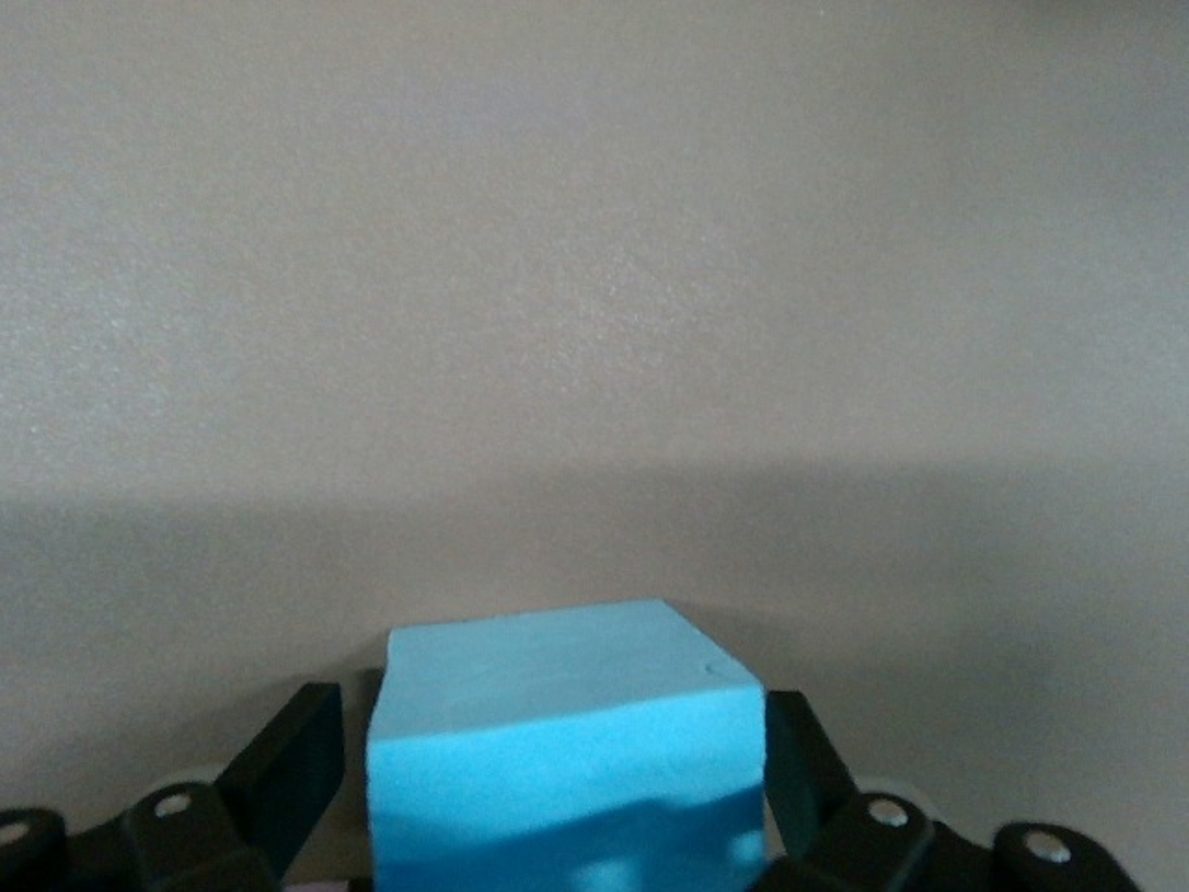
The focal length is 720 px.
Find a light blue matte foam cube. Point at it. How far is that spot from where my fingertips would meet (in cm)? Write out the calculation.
Where the fingertips would meet: at (555, 726), depth ≈ 16.4 cm
Light blue matte foam cube: at (560, 751), depth ≈ 11.2 cm
Forward = object depth - fingertip depth = 11.2 - 16.4 = -5.2 cm
Right of the fingertips ≈ 0.4 cm
Down from the fingertips ≈ -1.6 cm
Straight-line distance = √(forward² + right² + down²) = √((-5.2)² + 0.4² + (-1.6)²) = 5.5 cm
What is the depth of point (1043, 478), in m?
0.19
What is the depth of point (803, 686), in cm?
17.7
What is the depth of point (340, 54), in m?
0.15
